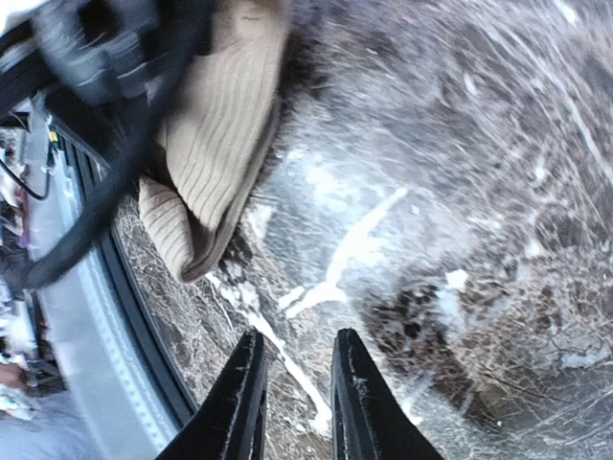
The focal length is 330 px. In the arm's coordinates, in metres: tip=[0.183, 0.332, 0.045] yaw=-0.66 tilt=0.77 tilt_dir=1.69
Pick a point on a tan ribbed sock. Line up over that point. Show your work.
Tan ribbed sock: at (217, 139)
Spot straight below the gripper: (359, 310)
Error right in the picture ≈ -0.060 m
Error up in the picture ≈ 0.063 m
Picture right, in the arm's axes = (cos(yaw), sin(yaw)) = (cos(-0.66), sin(-0.66)) = (0.790, -0.613)
Picture up, in the arm's axes = (-sin(yaw), cos(yaw)) = (0.613, 0.790)
Move = error right × picture right + error up × picture up = -0.060 × (0.790, -0.613) + 0.063 × (0.613, 0.790) = (-0.009, 0.087) m
New position = tip + move = (0.183, 0.332) + (-0.009, 0.087) = (0.174, 0.419) m
Distance to move = √((-0.009)² + 0.087²) = 0.087 m
Lined up before the move (within 0.02 m)? 0.087 ≥ 0.02, so no
